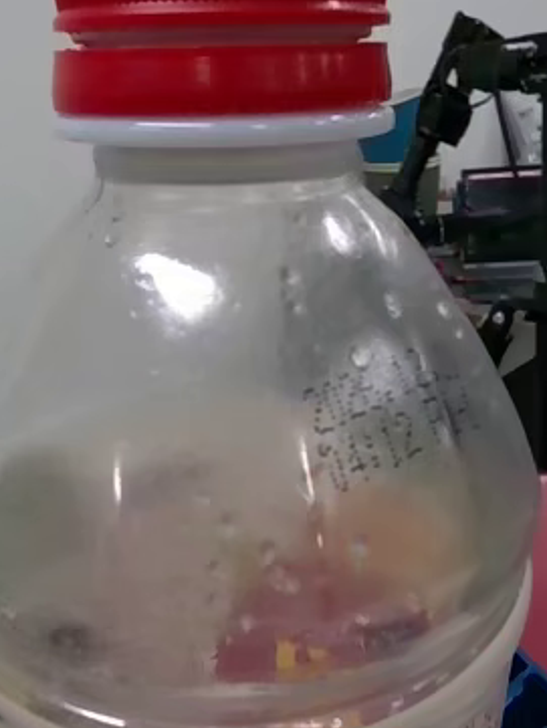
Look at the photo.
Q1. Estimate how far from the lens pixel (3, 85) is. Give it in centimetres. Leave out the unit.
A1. 143.6

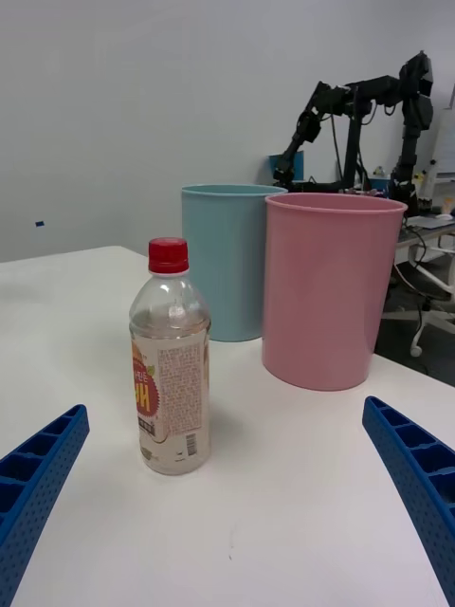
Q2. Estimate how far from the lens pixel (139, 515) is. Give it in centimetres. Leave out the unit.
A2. 29.9

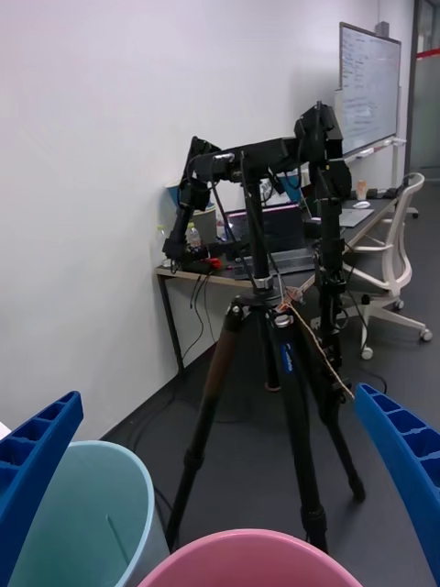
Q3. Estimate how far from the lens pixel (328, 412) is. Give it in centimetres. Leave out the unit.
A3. 76.8

